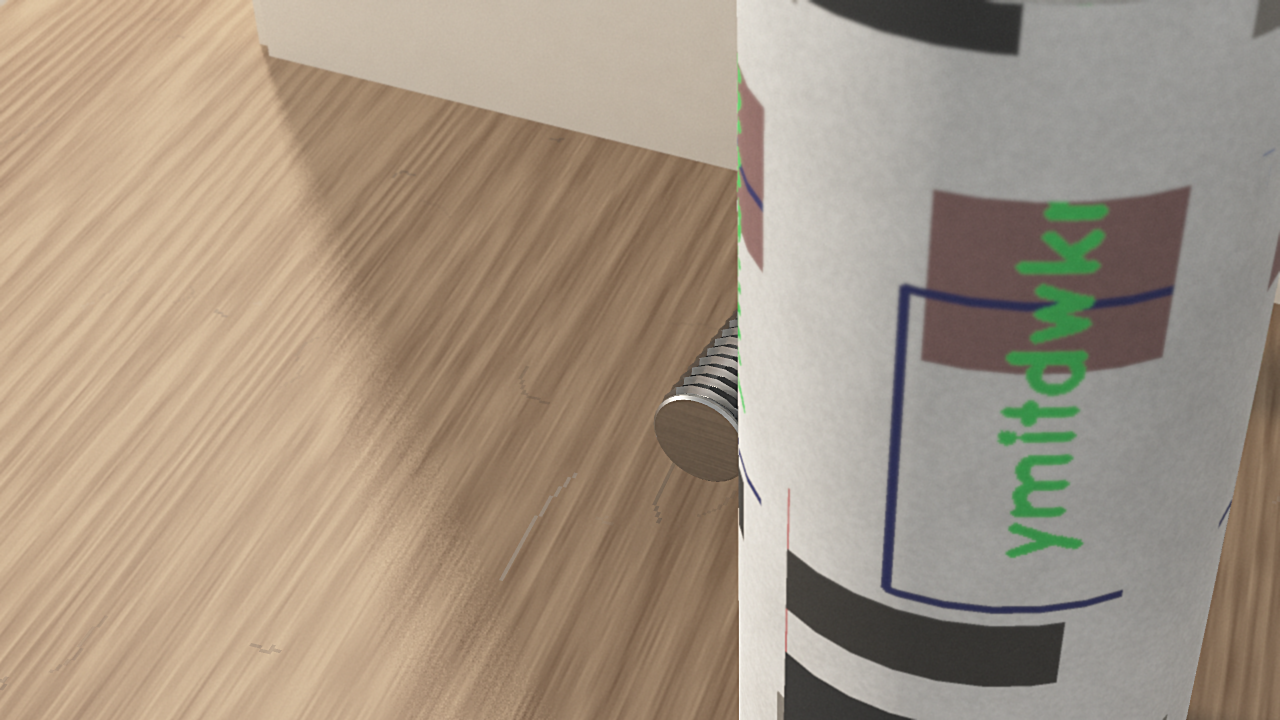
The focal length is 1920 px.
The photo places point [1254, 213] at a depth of 16.7 centimeters.
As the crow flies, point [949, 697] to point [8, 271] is 21.9 centimeters.
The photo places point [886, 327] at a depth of 17.1 centimeters.
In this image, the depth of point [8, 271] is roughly 35.1 centimeters.
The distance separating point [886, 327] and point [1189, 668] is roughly 6.4 centimeters.
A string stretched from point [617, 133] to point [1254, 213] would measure 22.2 centimeters.
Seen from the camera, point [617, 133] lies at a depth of 37.9 centimeters.
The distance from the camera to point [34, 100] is 40.0 centimeters.
